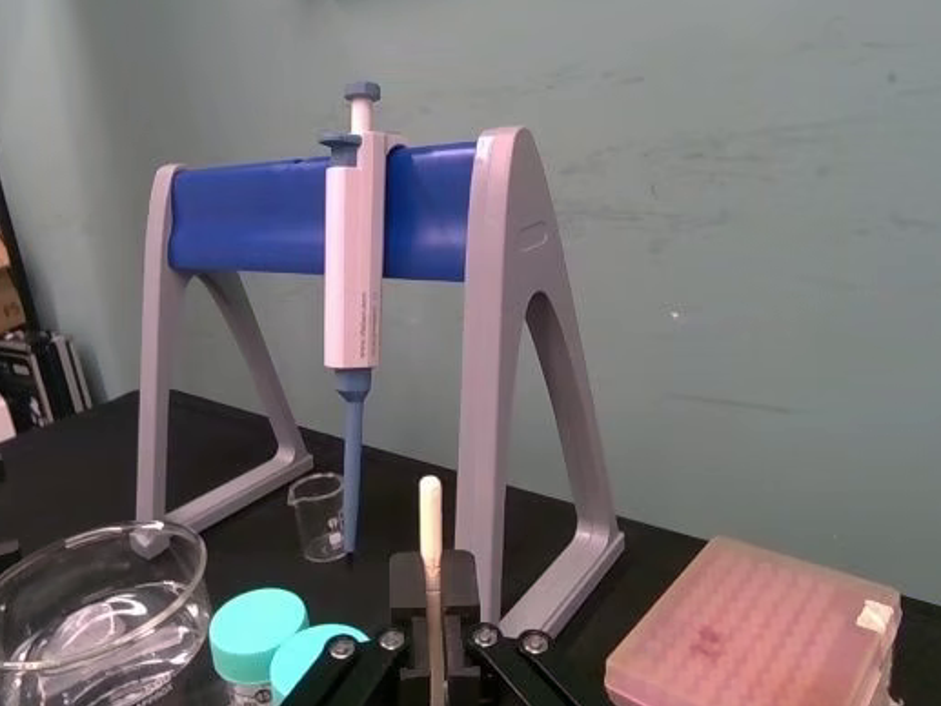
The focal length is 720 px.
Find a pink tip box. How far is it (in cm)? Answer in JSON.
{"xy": [765, 643], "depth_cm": 30.0}
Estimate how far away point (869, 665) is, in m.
0.283
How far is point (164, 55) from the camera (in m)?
1.173
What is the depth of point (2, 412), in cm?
165.6
